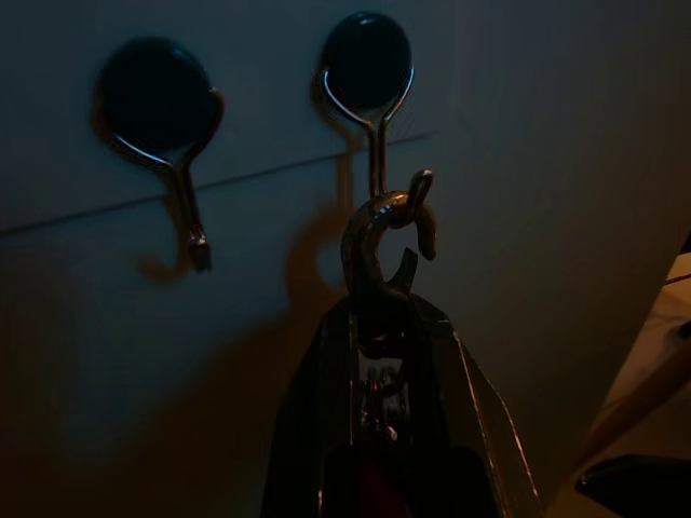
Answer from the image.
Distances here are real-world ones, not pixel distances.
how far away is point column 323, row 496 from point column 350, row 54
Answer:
~9.2 cm
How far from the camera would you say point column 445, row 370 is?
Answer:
~8.0 cm
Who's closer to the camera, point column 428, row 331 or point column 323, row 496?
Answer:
Point column 323, row 496
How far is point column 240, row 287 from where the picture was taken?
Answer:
~12.4 cm
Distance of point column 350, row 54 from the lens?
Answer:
~10.4 cm
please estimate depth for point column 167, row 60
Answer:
~8.9 cm
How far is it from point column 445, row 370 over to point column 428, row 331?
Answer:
~1.0 cm
